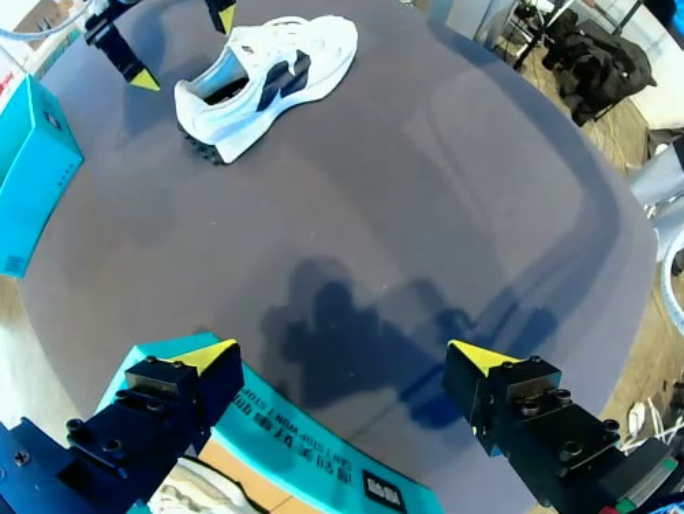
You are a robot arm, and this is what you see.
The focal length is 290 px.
Q1. Along the viewing direction, how far away is the sneaker at column 266, row 66?
A1. 26.3 centimeters

Q2. Which is nearer in depth, point column 262, row 383 or point column 526, row 107?
A2. point column 262, row 383

Q3. Point column 479, row 252 is how far from the camera?
A3. 33.1 centimeters

Q4. How far is point column 526, row 107 located from point column 242, row 151?
A4. 45.7 centimeters

Q5. Please compare point column 194, row 134 and point column 242, row 151 and say which is nearer to the camera.
A5. point column 194, row 134

Q6. For this image, is point column 197, row 172 less than 70 centimeters away from the camera? Write 1 for yes and 0 for no.
A6. 1

Q7. Check: point column 443, row 242 nearer than 17 centimeters to camera? Write 1 for yes and 0 for no.
A7. 0

